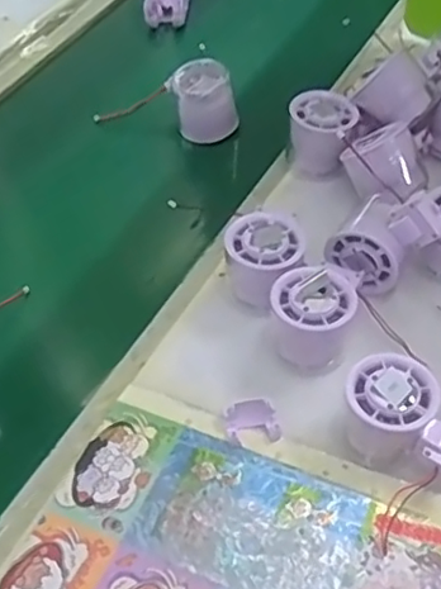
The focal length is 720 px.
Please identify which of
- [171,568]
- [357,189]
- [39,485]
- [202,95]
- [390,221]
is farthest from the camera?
[202,95]

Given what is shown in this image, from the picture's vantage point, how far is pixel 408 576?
0.412m

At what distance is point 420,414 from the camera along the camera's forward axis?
1.444ft

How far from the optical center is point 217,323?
1.802 ft

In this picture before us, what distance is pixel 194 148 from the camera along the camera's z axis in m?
0.757

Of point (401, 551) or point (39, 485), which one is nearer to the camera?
point (401, 551)

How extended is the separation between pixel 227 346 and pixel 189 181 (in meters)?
0.264

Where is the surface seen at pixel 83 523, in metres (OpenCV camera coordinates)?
(-0.085, 0.142, 0.436)

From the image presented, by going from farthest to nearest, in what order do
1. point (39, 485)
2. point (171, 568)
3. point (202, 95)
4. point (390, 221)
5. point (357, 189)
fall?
point (202, 95)
point (357, 189)
point (390, 221)
point (39, 485)
point (171, 568)

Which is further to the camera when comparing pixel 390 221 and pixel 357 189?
pixel 357 189

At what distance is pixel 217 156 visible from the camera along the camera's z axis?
756 millimetres

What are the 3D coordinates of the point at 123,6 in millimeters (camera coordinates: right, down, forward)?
(-108, -319, 872)

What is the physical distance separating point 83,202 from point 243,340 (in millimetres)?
270

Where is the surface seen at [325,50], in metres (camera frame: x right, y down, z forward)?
(0.106, -0.244, 0.771)

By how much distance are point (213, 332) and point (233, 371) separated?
0.042 m

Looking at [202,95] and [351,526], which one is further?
[202,95]

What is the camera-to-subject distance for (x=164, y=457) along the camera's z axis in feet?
1.535

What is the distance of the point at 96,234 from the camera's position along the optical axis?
2.329 feet

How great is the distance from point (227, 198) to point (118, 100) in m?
0.155

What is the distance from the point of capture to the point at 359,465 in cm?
46.5

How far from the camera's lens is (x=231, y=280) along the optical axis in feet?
1.873

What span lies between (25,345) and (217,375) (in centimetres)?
20.0

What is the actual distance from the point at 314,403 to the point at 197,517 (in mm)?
115
